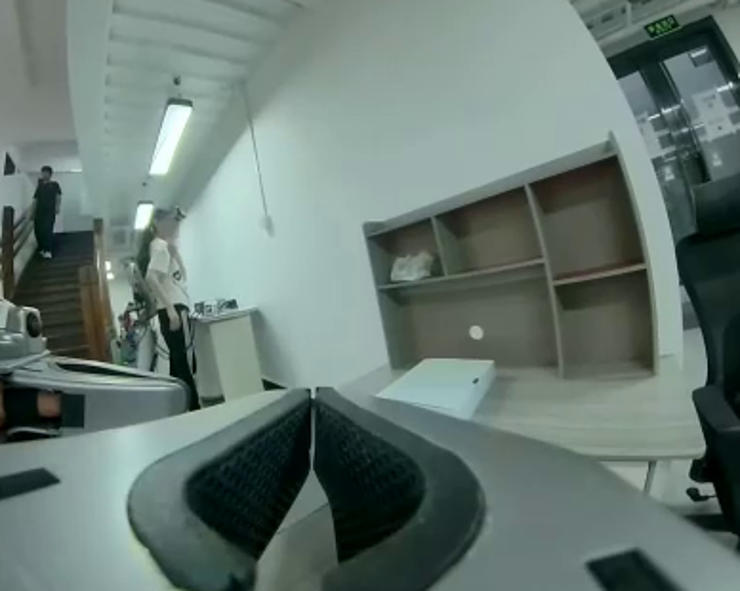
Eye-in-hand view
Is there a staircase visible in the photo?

Yes, a staircase is visible.

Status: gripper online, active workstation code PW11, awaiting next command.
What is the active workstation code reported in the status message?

PW11

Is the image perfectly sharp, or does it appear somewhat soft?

The image appears somewhat soft, with limited fine detail.

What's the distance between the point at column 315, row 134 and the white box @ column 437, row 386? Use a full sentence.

The Euclidean distance from the point at column 315, row 134 to the white box @ column 437, row 386 measures 139.2 cm.

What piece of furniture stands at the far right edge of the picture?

It is a black office chair.

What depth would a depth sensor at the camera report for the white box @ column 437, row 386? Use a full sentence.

Along the camera's viewing axis, the white box @ column 437, row 386 is 83.3 cm out.

